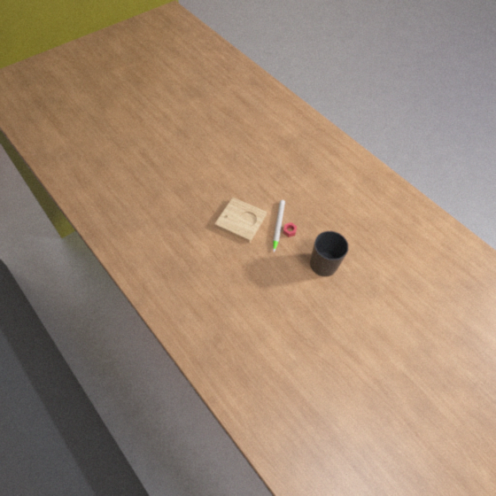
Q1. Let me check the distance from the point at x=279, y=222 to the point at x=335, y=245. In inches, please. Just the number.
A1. 5.0

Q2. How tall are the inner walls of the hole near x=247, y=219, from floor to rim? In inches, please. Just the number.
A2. 0.2

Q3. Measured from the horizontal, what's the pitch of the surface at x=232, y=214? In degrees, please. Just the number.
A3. 1

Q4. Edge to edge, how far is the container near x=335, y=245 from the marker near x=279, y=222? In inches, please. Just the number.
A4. 2.8

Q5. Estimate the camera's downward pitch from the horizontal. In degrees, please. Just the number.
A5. 59

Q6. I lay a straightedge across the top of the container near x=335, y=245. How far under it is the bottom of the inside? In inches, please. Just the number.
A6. 2.8

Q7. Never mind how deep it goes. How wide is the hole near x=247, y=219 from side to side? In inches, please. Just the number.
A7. 1.6

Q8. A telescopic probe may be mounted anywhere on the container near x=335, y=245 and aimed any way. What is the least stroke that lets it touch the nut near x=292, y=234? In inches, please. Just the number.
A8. 2.2

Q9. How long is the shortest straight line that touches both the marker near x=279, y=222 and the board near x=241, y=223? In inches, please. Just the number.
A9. 0.9

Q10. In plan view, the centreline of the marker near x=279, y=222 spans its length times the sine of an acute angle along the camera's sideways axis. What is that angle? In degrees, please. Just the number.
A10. 6

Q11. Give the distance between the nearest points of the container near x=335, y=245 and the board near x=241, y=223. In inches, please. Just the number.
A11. 4.9

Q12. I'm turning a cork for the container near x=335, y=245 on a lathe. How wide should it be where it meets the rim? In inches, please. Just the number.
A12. 2.4

